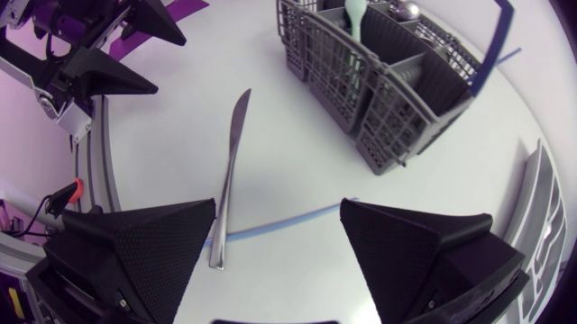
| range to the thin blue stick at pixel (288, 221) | 7.7 inches. |
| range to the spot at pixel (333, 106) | 9.0 inches. |
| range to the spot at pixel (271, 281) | 6.7 inches. |
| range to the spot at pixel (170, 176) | 9.0 inches. |
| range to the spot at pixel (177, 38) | 7.1 inches. |
